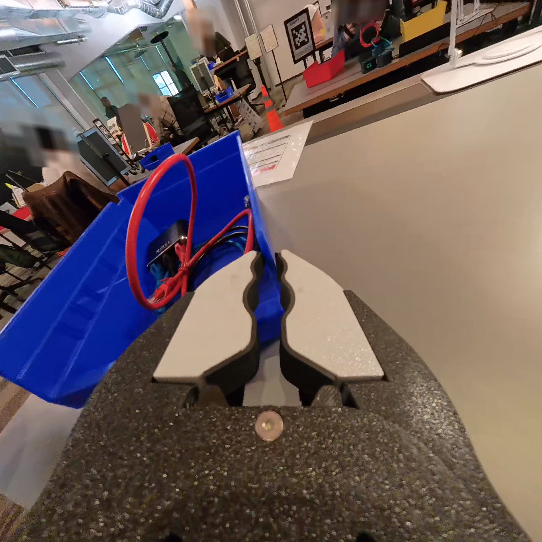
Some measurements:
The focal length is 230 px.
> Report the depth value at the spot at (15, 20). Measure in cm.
around 393.7 cm
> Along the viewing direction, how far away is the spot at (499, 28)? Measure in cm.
around 114.4 cm
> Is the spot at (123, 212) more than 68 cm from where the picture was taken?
no
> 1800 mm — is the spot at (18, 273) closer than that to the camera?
no
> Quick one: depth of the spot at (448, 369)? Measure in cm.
around 13.8 cm
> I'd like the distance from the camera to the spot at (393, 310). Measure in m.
around 0.174 m
